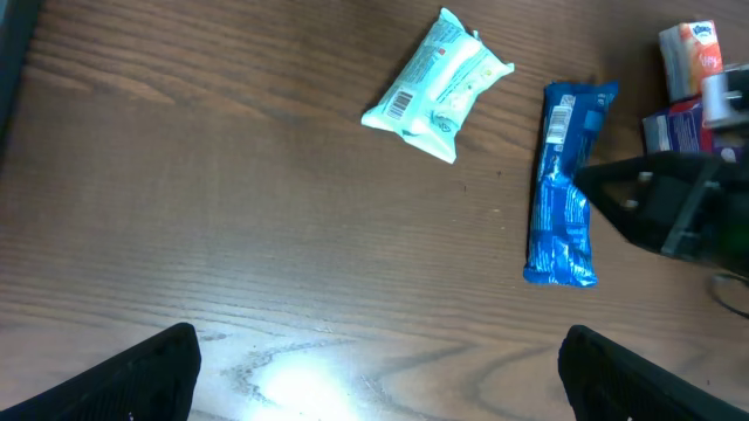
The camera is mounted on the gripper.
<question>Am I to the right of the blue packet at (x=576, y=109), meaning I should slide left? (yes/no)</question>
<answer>no</answer>
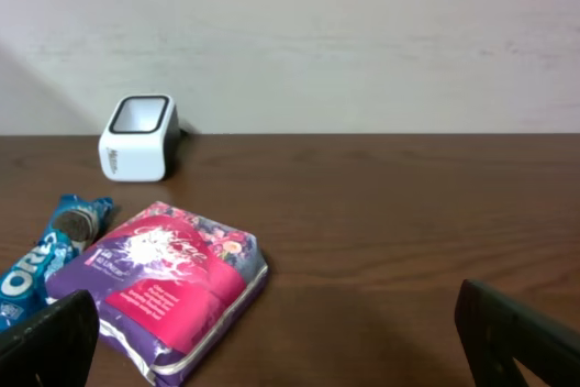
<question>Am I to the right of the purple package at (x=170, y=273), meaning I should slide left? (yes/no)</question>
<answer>yes</answer>
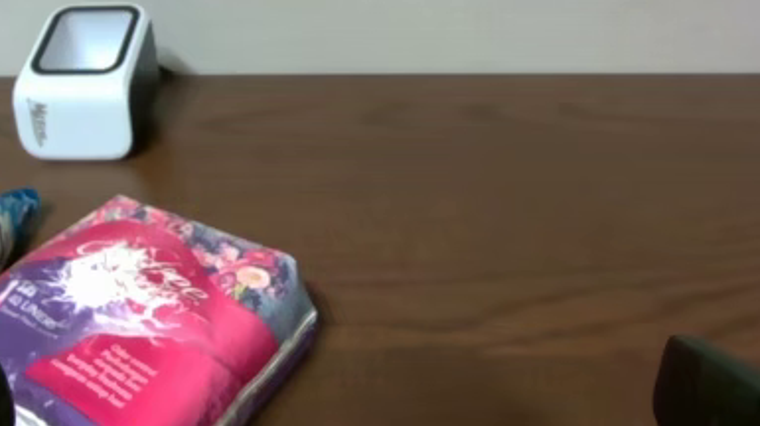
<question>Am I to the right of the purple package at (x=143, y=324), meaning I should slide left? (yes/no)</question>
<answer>yes</answer>
